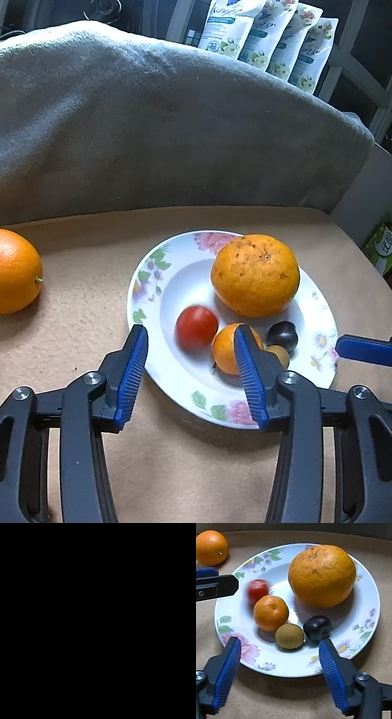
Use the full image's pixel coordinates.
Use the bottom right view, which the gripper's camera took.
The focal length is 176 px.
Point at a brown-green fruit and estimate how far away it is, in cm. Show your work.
Pixel: (289, 636)
Endpoints: (275, 636), (304, 636)
Apparent size = 304 - 275 = 29 px
True size ≈ 2.9 cm
Distance from the camera = focal length · true size / apparent size = 176 · 2.9 / 29 = 17.6 cm
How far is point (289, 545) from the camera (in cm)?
24.4
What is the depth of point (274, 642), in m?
0.178
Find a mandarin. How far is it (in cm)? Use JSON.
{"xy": [271, 612], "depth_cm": 17.4}
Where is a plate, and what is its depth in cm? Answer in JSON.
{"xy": [234, 614], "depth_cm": 19.6}
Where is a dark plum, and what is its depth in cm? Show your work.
Pixel: (317, 627)
Endpoints: (306, 636), (330, 620)
Apparent size = √((330 - 306)² + (636 - 620)²) = 29 px
True size ≈ 2.8 cm
Distance from the camera = focal length · true size / apparent size = 176 · 2.8 / 29 = 17.0 cm
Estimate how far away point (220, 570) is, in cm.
28.9
